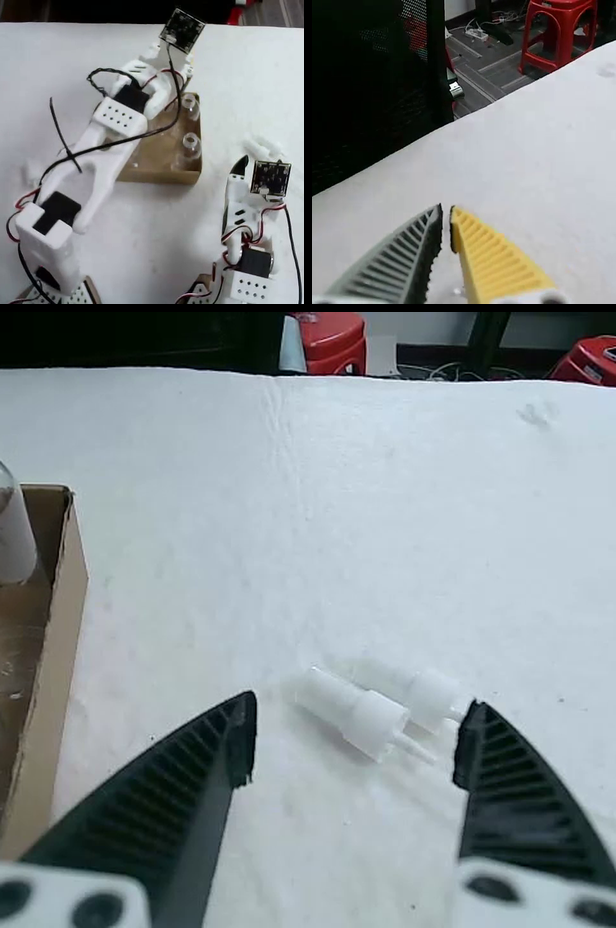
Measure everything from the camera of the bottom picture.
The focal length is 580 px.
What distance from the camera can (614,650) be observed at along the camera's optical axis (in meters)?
0.28

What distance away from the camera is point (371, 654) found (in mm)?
258

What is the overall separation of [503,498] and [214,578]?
0.587ft

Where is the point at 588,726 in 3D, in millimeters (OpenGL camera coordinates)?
(114, -44, -247)

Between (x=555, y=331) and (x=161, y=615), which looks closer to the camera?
(x=161, y=615)

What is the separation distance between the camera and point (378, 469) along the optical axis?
13.78 inches

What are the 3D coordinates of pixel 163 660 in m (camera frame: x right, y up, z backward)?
(-0.061, -0.017, -0.242)

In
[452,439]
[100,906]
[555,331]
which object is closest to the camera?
[100,906]

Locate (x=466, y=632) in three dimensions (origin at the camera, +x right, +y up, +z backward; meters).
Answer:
(0.072, -0.006, -0.273)

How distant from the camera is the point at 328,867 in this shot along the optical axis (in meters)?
0.20

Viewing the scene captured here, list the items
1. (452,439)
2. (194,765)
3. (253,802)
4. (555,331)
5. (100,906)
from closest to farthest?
(100,906) < (194,765) < (253,802) < (452,439) < (555,331)

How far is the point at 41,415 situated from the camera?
349mm

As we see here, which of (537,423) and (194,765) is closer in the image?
(194,765)

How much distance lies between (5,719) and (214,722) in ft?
0.43

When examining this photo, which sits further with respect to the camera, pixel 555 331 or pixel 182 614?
pixel 555 331

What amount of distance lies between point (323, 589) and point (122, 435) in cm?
16.6

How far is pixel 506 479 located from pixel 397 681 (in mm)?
176

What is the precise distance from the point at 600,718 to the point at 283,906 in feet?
0.50

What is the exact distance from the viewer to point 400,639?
26.5cm

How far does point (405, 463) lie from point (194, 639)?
0.18m

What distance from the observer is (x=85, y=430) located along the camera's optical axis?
13.53 inches

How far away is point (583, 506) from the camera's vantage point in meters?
0.35

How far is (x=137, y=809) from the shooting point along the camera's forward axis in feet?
0.30
